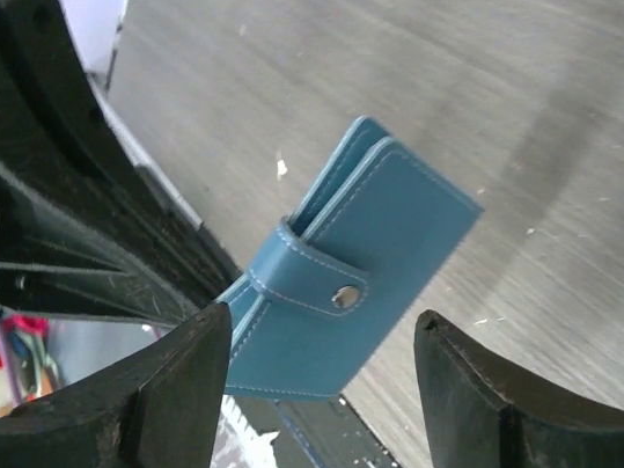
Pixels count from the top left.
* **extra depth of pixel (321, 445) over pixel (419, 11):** 7.9 centimetres
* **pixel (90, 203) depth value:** 15.8 centimetres
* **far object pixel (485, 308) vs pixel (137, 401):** pixel (485, 308)
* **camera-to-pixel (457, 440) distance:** 9.3 centimetres
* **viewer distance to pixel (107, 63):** 65.1 centimetres
